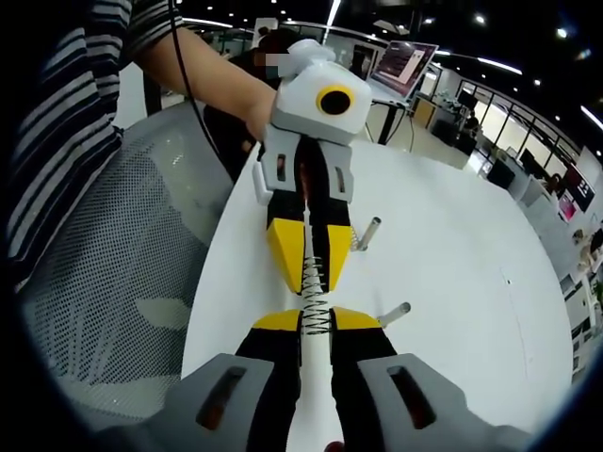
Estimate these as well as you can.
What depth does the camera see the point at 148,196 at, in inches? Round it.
7

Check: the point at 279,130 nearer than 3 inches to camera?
No

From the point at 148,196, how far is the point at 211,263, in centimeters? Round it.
12

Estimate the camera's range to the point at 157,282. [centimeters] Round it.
18

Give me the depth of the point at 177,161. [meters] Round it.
0.23

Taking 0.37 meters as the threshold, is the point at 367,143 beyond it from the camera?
Yes

